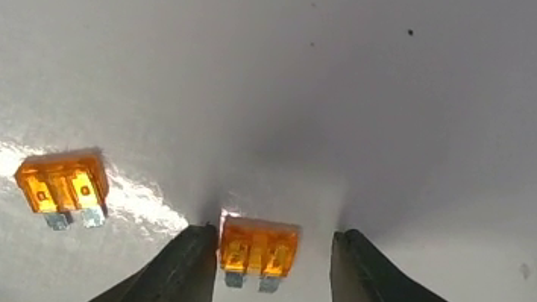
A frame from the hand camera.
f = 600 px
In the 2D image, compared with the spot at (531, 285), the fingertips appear higher.
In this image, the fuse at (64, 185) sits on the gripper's left.
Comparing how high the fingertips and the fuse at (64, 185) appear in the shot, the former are lower.
